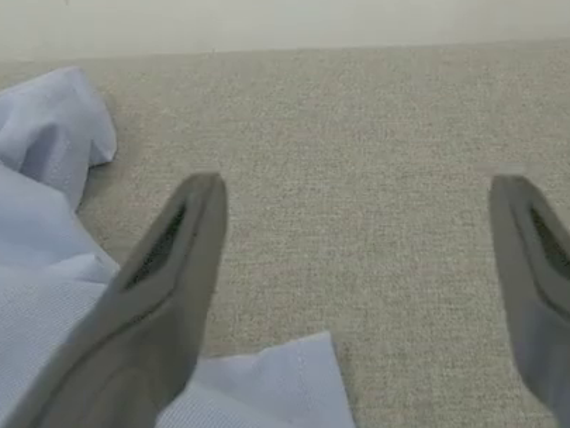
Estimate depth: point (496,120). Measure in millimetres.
374

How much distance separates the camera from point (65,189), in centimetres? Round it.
34

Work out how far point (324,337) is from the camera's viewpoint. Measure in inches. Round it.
10

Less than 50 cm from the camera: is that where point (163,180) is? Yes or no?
Yes

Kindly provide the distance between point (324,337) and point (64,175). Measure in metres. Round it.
0.15

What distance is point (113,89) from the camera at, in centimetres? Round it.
44

